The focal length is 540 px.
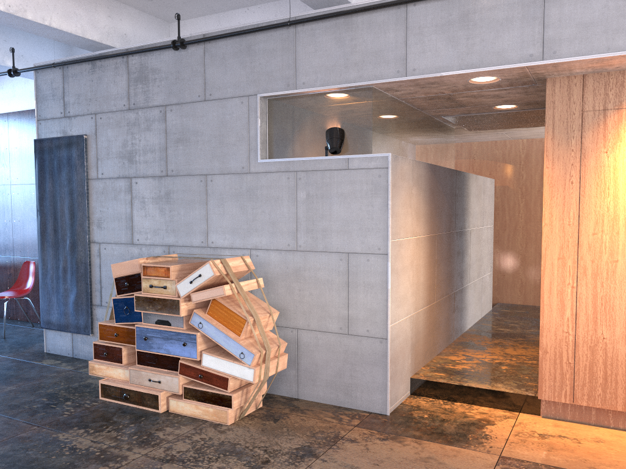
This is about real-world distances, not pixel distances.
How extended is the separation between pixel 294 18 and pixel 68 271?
12.4 ft

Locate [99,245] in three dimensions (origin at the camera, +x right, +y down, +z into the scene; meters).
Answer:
(-2.58, -0.01, 5.91)

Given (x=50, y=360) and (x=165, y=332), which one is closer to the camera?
(x=165, y=332)

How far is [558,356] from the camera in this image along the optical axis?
4.30 meters

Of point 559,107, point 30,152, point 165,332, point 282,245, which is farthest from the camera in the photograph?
point 30,152

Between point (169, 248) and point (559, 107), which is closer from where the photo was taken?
point (559, 107)

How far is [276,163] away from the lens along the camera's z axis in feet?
15.8

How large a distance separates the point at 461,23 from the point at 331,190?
1.62m

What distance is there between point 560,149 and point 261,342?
2.79 metres

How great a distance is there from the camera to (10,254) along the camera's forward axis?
27.2 ft

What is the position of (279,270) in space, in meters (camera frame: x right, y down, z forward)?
(-0.51, 0.22, 4.87)

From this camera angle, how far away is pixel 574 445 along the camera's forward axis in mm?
3891

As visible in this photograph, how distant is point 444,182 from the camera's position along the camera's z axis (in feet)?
18.9

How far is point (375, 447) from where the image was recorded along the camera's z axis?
12.7ft

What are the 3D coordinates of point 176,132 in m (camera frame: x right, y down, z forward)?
(-1.57, -1.12, 5.31)

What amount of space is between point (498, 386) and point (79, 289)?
453 cm

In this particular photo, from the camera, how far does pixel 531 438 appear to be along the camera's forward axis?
4.01 meters

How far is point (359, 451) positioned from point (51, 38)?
507cm

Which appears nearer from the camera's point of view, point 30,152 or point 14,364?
point 14,364

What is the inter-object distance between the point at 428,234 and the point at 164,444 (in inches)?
117

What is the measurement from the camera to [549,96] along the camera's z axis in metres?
4.21

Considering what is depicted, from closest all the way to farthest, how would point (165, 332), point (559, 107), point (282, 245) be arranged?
point (559, 107) < point (165, 332) < point (282, 245)

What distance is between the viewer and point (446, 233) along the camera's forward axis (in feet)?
19.3
